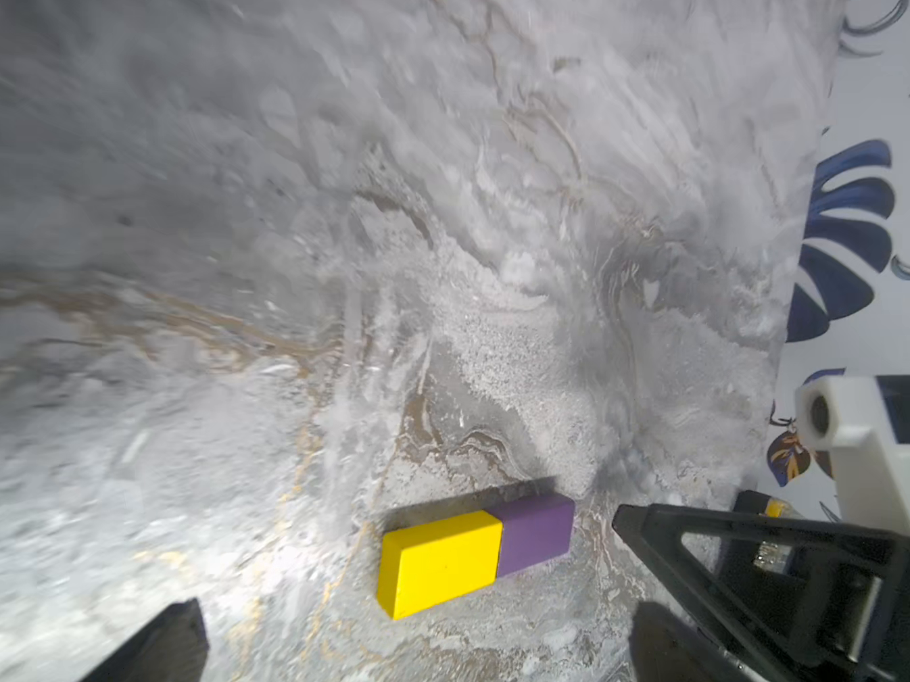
To fit around the yellow block at pixel (437, 557), the fingers should spread 3 cm.
Ranking the yellow block at pixel (437, 557) and the small purple rectangular block at pixel (537, 520) by depth, the farther comes out as the small purple rectangular block.
